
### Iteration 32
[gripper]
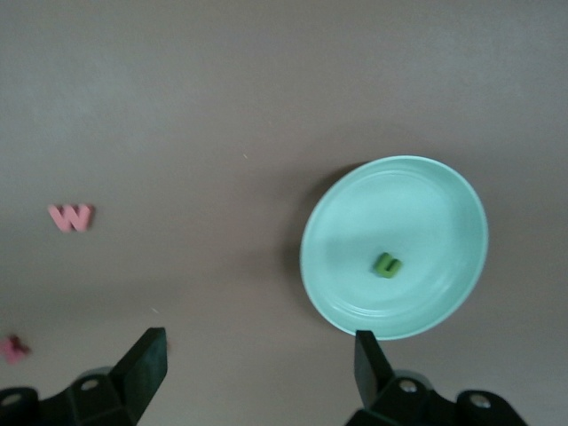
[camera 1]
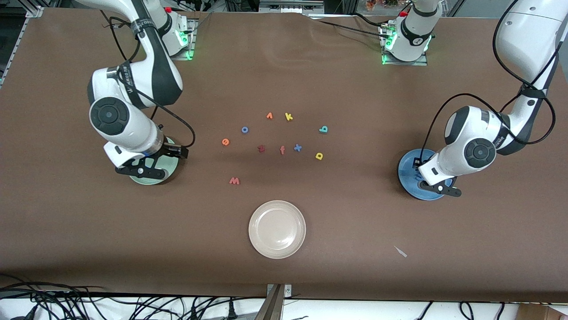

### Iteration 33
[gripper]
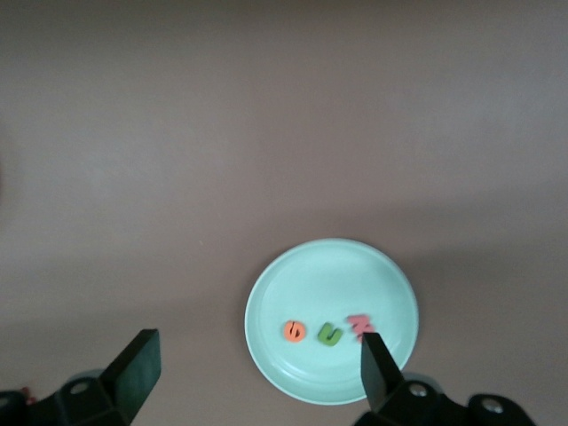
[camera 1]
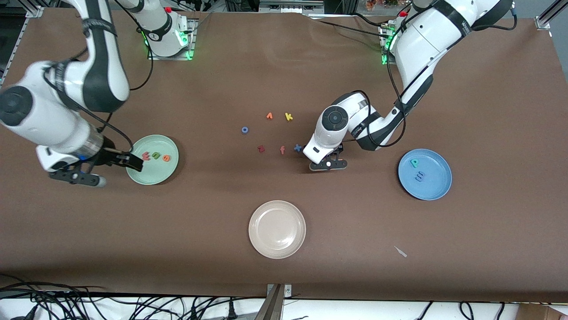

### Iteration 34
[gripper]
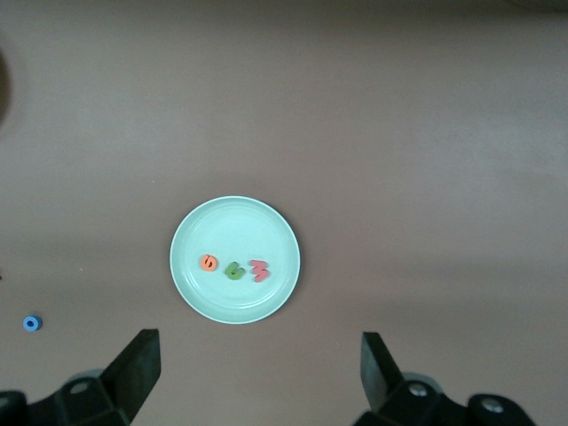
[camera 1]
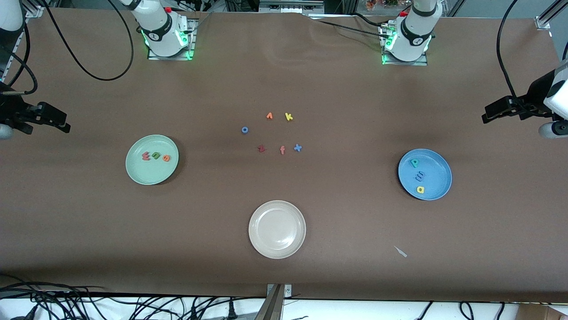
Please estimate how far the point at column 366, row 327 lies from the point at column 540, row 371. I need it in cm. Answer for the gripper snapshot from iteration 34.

Approx. 28.9 cm.

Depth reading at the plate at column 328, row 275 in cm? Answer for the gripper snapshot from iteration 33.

Approx. 40.6 cm.

